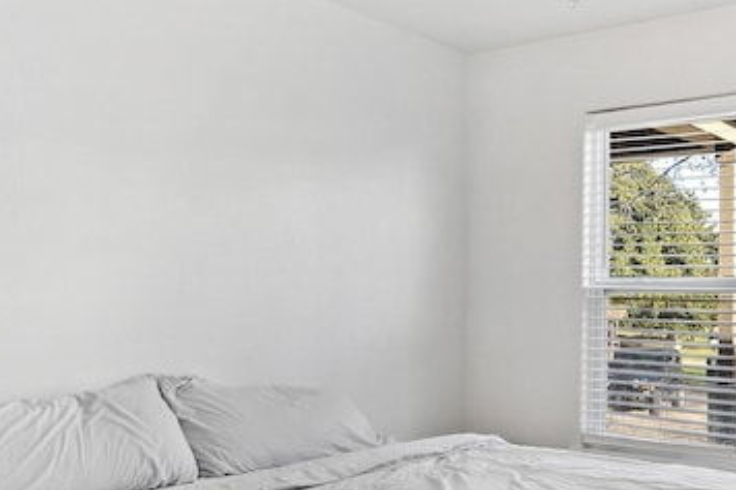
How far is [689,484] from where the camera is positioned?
243 centimetres

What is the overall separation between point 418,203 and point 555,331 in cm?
88

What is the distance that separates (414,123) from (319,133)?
2.03ft

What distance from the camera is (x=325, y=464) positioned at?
2.73 meters

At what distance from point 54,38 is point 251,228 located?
3.05 feet

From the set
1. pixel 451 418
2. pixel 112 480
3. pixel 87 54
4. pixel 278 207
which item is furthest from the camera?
pixel 451 418

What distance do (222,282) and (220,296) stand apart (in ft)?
0.18

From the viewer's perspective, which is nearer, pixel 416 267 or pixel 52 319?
pixel 52 319

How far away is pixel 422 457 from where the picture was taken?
2.93 meters

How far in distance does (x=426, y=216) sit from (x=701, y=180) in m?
1.26

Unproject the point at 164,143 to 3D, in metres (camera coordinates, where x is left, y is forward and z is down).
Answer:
(0.69, 3.16, -0.34)

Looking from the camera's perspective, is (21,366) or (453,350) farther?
(453,350)

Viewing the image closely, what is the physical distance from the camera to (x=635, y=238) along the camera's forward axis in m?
3.83

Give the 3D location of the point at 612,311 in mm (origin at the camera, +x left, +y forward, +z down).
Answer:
(-1116, 3898, 300)

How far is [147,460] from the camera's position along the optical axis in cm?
256

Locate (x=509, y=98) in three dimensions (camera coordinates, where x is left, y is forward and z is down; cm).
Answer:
(-69, 426, -71)

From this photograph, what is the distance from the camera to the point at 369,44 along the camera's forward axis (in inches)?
154

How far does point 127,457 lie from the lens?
2.52 metres

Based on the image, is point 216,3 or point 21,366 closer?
point 21,366

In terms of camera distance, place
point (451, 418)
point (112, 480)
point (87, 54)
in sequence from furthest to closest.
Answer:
point (451, 418) → point (87, 54) → point (112, 480)

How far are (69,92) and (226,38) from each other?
26.5 inches

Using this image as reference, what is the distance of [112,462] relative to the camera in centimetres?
249

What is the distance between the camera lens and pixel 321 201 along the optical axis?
12.1ft
